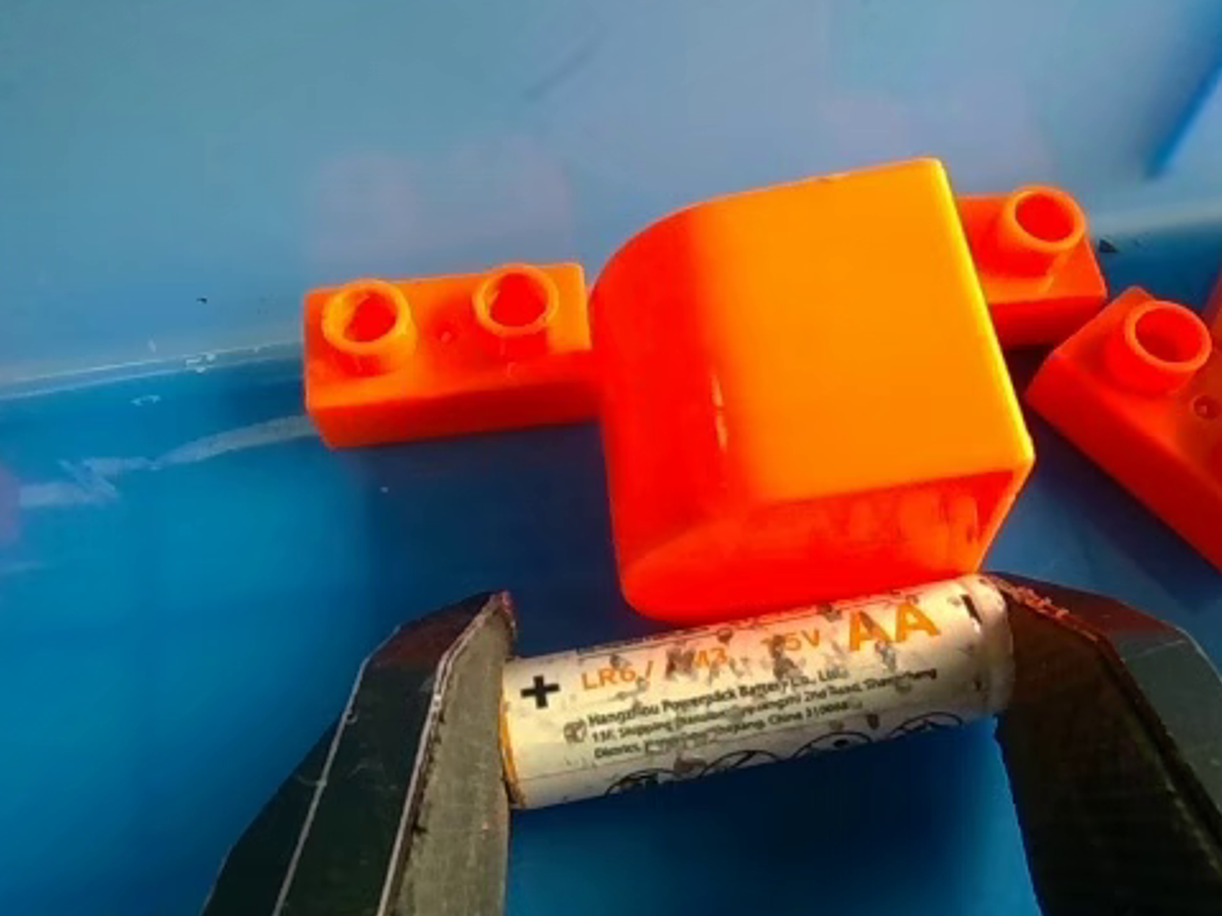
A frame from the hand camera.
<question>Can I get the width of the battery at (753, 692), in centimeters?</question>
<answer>Roughly 1.3 cm.</answer>
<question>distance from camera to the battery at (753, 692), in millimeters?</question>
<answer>90 mm.</answer>
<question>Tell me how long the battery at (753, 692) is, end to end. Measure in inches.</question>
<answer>Looks like 1.8 in.</answer>
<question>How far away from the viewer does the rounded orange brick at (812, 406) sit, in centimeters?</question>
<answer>The depth is 8.0 cm.</answer>
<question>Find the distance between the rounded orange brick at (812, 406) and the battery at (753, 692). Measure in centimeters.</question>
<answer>The distance is about 2.6 cm.</answer>
